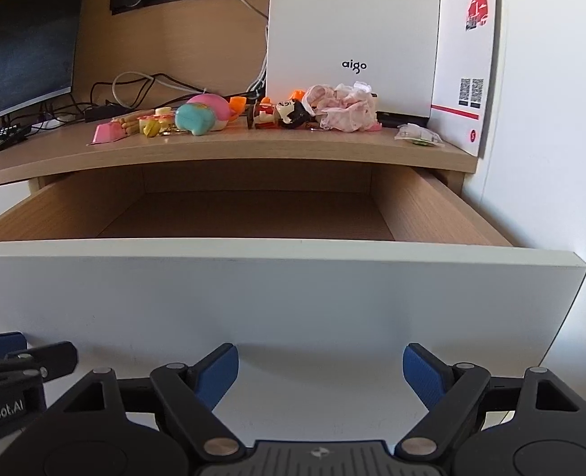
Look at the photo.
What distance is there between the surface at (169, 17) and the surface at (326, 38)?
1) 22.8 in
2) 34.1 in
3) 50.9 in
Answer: 1
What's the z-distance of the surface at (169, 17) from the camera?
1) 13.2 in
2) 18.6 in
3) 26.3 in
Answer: 3
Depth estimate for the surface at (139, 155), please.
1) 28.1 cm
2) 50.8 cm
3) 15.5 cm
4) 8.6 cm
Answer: 1
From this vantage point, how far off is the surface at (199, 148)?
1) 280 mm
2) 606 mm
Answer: 1
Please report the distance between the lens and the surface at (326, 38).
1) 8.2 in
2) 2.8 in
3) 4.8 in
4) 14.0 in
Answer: 4
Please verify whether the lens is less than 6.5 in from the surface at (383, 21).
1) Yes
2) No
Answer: 2
